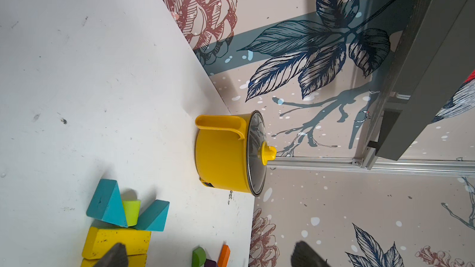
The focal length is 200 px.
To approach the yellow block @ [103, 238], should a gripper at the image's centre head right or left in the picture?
Left.
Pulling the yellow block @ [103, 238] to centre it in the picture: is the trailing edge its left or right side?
Left.
